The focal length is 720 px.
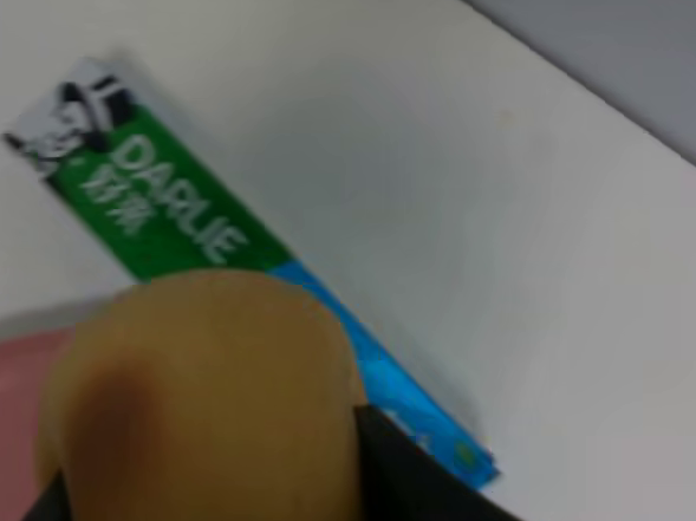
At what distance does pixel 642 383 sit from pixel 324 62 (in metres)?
0.198

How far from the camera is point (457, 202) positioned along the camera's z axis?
313 mm

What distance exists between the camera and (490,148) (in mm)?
318

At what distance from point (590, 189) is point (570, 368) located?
7.7cm

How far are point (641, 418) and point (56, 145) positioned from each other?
259 millimetres

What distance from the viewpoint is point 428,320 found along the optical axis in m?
0.301

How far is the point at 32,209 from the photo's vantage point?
0.340 metres

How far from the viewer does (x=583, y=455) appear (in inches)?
10.96

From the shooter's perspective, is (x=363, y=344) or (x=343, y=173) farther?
(x=343, y=173)

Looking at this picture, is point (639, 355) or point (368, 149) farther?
point (368, 149)

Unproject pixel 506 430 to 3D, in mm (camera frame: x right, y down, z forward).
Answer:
(62, 67, 285)

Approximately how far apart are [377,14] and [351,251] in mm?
117

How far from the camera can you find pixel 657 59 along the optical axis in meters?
0.288

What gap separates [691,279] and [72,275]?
264 millimetres

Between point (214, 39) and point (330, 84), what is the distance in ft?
0.209

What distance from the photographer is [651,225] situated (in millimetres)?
300

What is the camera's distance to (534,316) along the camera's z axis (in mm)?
296

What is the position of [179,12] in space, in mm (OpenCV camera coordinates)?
(-83, -123, 359)

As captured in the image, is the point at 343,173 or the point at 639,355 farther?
the point at 343,173

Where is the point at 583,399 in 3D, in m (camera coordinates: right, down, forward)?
(0.092, 0.055, 0.284)

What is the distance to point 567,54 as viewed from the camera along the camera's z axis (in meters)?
0.321
